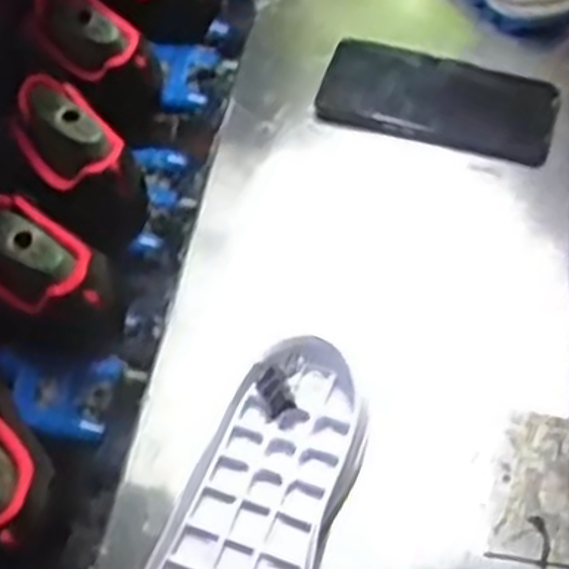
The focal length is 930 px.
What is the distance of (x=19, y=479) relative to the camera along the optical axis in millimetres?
480

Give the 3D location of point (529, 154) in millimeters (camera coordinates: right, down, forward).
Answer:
(162, -86, 613)

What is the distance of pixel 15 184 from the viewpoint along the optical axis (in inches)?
26.59

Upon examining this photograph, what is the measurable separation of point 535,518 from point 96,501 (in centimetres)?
38.8

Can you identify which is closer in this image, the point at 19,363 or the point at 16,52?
the point at 19,363

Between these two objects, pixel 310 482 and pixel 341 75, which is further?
pixel 341 75

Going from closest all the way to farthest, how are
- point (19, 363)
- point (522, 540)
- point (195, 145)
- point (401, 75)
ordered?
1. point (522, 540)
2. point (19, 363)
3. point (401, 75)
4. point (195, 145)

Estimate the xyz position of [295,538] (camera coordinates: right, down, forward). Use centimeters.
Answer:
(0.6, 12.7, 46.0)

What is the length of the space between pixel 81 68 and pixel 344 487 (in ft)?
1.160

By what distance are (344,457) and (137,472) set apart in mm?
111

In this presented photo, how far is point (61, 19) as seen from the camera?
0.647 meters

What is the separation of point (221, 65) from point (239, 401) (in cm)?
32.1

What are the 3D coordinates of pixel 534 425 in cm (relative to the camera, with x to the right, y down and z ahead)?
(13.7, 7.7, 50.2)

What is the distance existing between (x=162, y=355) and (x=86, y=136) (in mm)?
147

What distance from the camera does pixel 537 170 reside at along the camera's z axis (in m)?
0.612

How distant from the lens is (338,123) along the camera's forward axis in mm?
639

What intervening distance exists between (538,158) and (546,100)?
0.045 m

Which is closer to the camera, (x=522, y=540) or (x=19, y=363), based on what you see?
(x=522, y=540)

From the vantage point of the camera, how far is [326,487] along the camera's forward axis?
0.474 m

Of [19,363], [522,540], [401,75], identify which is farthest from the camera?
[401,75]

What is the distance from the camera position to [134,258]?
2.102 feet

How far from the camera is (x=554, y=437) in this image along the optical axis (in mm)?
497

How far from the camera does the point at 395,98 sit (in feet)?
2.100
